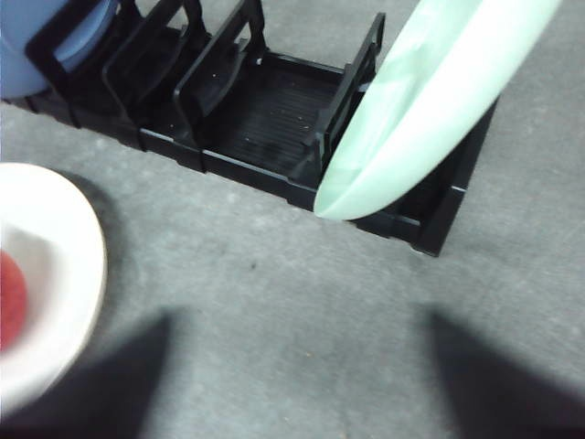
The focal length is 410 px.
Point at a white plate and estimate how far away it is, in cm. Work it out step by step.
Pixel: (49, 226)
Edge pixels: (53, 172), (53, 382)
Size in pixels = 382 − 172 = 210 px
Physical size ≈ 14.1 cm
Distance from the camera = focal length × physical size / size in pixels = 410 × 14.1 / 210 = 27.5 cm
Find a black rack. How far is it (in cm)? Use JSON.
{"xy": [242, 112], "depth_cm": 32.7}
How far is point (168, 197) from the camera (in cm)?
30.5
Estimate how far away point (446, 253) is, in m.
0.261
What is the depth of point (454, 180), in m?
0.197
